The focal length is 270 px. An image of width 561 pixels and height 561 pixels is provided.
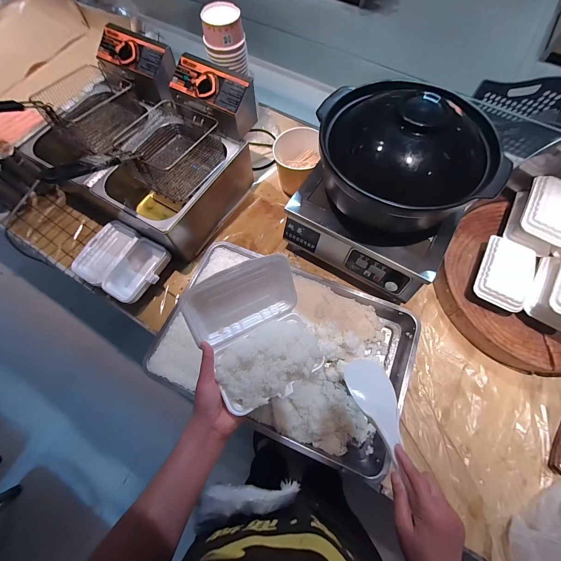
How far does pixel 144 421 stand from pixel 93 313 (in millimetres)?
607

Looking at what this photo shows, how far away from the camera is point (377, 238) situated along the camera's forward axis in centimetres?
60.9

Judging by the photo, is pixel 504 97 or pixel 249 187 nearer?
pixel 249 187

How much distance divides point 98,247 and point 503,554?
1.167m

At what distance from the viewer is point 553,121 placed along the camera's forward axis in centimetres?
128.5

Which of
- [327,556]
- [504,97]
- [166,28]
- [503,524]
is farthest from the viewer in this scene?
[504,97]

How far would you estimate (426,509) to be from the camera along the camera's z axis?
1.204ft

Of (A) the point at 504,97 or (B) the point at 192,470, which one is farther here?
(A) the point at 504,97

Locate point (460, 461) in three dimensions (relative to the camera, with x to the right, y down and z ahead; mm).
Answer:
(390, 392, 589)

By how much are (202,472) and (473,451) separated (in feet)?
1.926

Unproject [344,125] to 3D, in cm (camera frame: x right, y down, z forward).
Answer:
(13.4, -32.5, 57.2)

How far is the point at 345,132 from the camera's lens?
0.574 metres

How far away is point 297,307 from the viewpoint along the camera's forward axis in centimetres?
69.8

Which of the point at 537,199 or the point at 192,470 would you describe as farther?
the point at 537,199

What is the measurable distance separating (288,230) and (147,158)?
0.420 meters

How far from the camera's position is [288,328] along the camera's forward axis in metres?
0.462

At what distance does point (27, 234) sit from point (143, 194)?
0.382m

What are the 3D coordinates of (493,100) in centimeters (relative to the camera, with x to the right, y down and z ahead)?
(116.3, -98.6, 148.9)

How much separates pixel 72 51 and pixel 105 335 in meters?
1.254

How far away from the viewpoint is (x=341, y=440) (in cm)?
60.2

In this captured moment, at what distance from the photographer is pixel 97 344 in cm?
143.0

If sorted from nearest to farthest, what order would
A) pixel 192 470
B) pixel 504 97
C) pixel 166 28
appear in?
1. pixel 192 470
2. pixel 166 28
3. pixel 504 97

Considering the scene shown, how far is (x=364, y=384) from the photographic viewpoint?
0.486 meters
